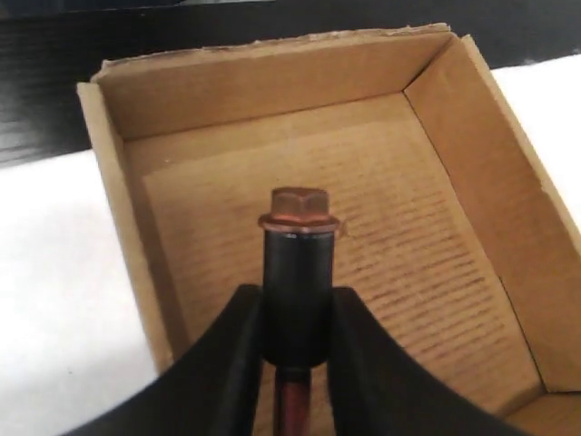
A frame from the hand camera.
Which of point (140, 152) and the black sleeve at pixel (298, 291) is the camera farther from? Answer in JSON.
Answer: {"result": "point (140, 152)"}
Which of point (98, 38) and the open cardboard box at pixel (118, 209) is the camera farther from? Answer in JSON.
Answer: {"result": "point (98, 38)"}
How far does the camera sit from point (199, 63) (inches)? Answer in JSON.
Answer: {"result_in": 5.9}
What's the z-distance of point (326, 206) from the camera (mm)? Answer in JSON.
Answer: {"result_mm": 113}
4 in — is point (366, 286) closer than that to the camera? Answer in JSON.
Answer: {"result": false}
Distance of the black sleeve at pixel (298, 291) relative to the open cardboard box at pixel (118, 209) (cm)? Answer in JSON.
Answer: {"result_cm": 5.6}
